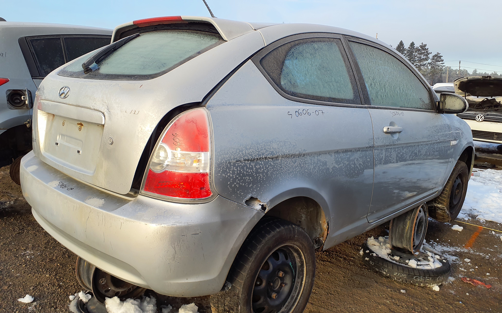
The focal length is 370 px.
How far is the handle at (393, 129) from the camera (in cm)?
217.9
